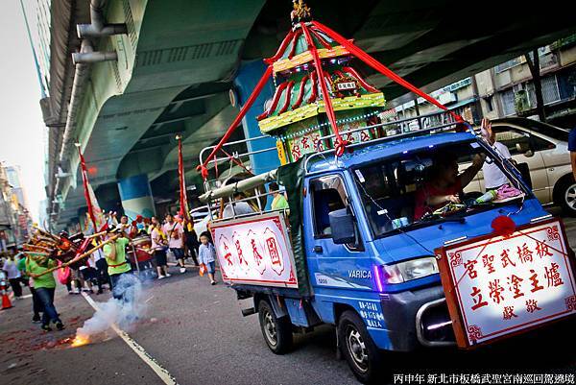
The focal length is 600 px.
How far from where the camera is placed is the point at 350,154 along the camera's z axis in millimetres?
5695

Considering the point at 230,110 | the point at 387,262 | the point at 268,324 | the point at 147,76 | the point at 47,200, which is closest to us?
the point at 387,262

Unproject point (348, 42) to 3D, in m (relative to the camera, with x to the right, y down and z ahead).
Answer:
(0.74, -1.83, 7.25)

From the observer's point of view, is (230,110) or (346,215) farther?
(230,110)

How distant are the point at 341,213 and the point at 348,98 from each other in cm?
309

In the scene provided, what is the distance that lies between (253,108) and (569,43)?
22109mm

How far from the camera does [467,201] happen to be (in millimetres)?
5562

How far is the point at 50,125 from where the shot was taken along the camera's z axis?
81.3 feet

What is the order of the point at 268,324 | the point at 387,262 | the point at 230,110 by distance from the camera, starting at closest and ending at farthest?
the point at 387,262
the point at 268,324
the point at 230,110

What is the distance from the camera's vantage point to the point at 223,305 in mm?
11875

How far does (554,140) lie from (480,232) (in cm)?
781

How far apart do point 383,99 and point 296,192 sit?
2733 mm

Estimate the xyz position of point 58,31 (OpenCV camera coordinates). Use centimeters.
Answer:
(-590, -414, 1527)

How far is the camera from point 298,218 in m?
6.09

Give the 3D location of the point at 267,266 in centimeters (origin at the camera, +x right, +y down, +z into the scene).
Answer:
(-24, 84, 678)

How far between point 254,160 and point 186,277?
17.7 ft

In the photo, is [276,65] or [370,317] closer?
[370,317]

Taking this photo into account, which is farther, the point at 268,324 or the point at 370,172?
the point at 268,324

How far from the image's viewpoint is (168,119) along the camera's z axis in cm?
2575

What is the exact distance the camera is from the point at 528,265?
4609 millimetres

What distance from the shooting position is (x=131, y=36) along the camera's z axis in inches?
507

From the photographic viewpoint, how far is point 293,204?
6.12 metres

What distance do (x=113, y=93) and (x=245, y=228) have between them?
10.4 metres
